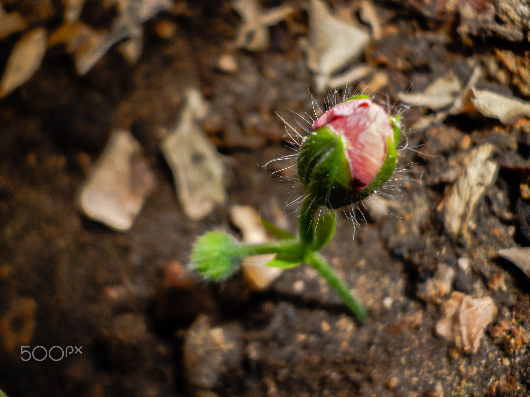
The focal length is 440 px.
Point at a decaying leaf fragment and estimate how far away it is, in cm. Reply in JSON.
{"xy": [194, 160], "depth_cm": 8.0}
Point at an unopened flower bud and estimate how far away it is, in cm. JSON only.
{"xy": [348, 152], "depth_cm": 4.4}
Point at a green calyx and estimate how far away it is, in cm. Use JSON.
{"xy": [336, 167], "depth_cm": 4.5}
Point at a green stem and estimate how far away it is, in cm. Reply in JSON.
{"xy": [337, 285], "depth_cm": 6.2}
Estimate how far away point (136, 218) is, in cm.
7.9
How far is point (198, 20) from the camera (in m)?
0.08
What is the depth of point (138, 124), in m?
0.08
